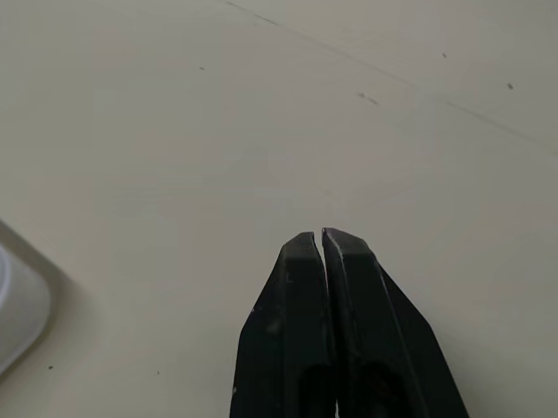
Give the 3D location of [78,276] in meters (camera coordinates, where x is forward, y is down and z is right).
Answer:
(0.138, 0.023, -0.070)

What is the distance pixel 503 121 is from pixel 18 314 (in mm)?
220

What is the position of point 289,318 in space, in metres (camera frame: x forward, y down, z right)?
(0.065, 0.018, 0.002)

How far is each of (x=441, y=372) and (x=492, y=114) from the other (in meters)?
0.175

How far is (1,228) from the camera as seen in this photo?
148 mm

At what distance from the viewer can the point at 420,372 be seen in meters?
0.059

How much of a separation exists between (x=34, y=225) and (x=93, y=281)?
3.6 centimetres

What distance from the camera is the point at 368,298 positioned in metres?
0.068

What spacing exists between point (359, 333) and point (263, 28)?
0.219m

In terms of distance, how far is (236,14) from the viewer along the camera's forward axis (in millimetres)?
247

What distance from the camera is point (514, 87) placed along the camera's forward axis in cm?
20.8

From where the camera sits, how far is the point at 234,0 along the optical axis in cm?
25.6

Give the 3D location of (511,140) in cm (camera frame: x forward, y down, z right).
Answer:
(18.6, -3.2, 11.0)

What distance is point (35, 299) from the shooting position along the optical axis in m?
0.130

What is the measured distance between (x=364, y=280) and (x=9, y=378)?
0.116 m

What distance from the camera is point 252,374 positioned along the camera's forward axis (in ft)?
0.198

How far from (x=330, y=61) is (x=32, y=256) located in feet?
0.567

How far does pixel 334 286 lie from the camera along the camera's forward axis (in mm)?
74
